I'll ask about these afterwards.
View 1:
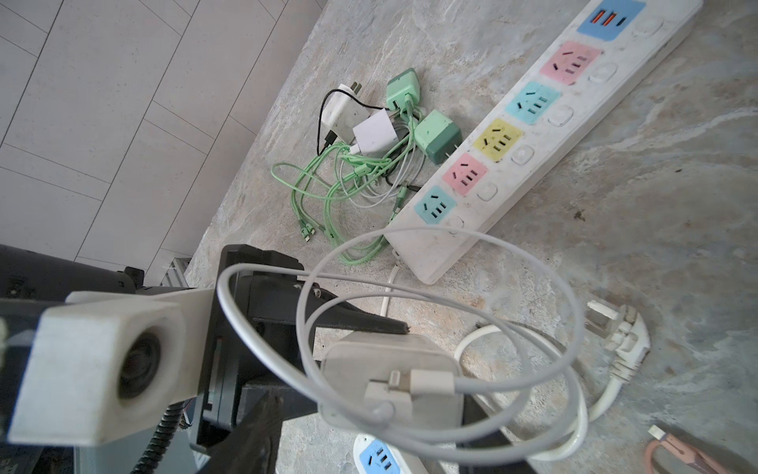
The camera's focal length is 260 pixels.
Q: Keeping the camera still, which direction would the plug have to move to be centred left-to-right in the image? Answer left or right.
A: left
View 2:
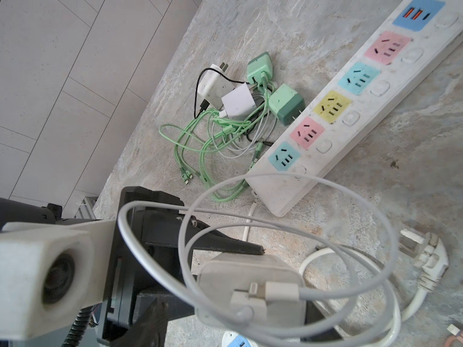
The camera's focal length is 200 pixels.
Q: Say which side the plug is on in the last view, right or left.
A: right
